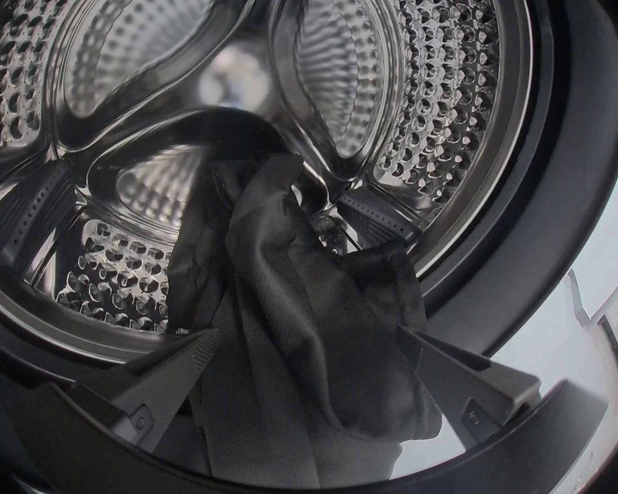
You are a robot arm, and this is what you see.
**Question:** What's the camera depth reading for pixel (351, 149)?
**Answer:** 11.6 inches.

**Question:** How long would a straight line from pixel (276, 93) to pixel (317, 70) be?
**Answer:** 2.6 inches.

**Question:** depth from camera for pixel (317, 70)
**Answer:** 7.1 inches.

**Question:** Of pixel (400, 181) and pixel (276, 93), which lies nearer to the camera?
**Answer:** Pixel (276, 93).

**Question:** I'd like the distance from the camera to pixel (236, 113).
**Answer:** 7.0 inches.

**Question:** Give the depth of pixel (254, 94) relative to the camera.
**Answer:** 6.6 inches.

